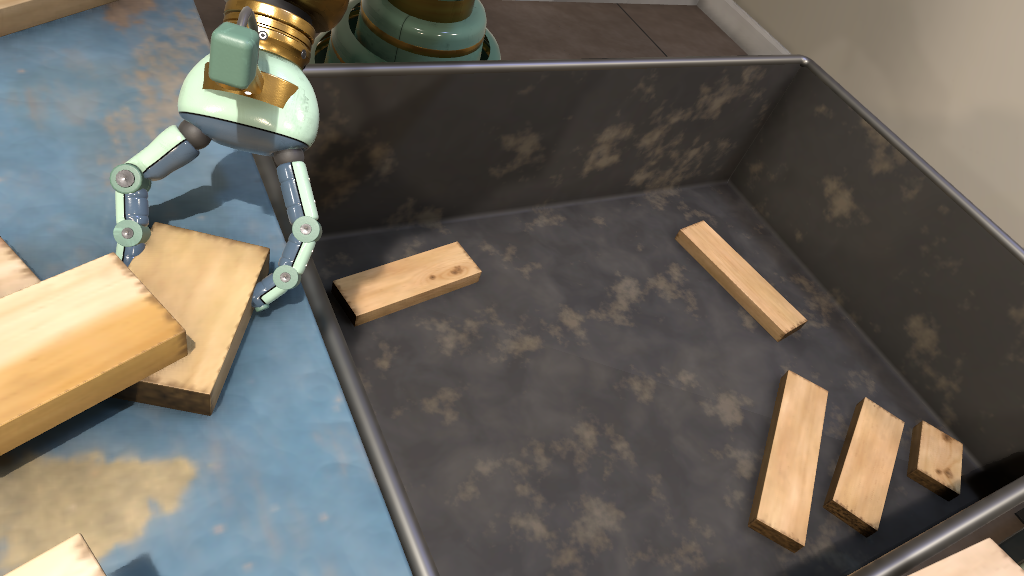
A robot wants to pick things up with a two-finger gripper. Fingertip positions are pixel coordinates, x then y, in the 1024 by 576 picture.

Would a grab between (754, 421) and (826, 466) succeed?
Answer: Yes

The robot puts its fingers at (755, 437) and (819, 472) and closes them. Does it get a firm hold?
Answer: Yes

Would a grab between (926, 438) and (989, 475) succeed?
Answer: No

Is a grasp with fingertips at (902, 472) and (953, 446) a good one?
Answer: No

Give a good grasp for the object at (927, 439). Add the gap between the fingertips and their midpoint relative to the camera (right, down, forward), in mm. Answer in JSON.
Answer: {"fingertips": [[899, 443], [963, 482]], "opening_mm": 69, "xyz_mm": [425, 177, 726]}

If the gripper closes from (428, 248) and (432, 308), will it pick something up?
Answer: Yes

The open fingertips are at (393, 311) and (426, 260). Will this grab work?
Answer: No

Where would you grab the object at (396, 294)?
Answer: [[403, 254], [415, 317]]

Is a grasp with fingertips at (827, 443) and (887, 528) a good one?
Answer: Yes

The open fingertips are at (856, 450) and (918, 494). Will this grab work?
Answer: No

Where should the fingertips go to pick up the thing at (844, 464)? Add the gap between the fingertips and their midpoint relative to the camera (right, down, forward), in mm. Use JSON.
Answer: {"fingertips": [[831, 443], [893, 485]], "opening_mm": 67, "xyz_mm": [342, 172, 698]}

